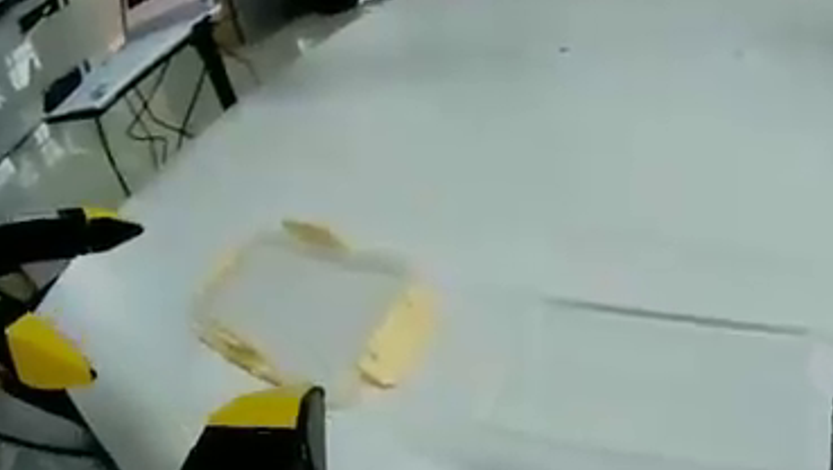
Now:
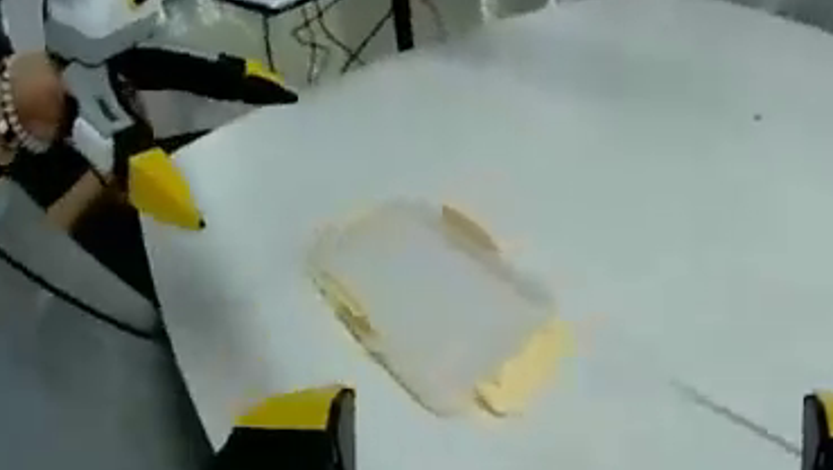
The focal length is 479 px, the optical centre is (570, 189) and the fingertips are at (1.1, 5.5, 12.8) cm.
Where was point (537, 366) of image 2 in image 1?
[408, 330]
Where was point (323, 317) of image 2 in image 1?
[214, 363]
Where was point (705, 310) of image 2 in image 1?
[556, 230]
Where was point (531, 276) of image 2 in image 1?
[378, 254]
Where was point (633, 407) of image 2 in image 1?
[509, 335]
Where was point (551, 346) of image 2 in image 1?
[419, 310]
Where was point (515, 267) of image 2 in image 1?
[361, 251]
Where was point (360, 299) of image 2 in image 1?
[240, 333]
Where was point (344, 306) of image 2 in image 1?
[228, 343]
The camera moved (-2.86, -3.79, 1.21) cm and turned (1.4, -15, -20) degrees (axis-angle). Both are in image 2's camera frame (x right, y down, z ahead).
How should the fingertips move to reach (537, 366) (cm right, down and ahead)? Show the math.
Same point in image 1: (408, 330)
Lens distortion: small
Corrected for the turn = (408, 330) rotated by (-1.4, 15, 20) degrees = (499, 294)
Shift in y = 294 − 366 = -72 px
Pixels from centre = 294 − 189 = 105 px
Depth = (focal length × move down − pixels from centre × move ahead) / shift = (479 × (-3.79) − 105 × 1.21) / (-72) = (-1815.41 − 127.05) / (-72) = -1942.46 / (-72) = 27.0 cm
Right of the camera ≈ -1.9 cm
Down from the camera ≈ 10.5 cm
Offset = (right, down, depth) − fingertips = (-1.9, 10.5, 27.0) − (1.1, 5.5, 12.8) = (-3.0, 5.0, 14.2) cm
Between the fingers? no
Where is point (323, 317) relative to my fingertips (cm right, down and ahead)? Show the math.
Same point in image 1: (214, 363)
Lens distortion: too large to triangulate
Depth ≈ 27.9 cm
Right of the camera ≈ -16.3 cm
Down from the camera ≈ 8.5 cm
Offset = (right, down, depth) − fingertips = (-16.3, 8.5, 27.9) − (1.1, 5.5, 12.8) = (-17.4, 3.0, 15.1) cm
Between the fingers? no
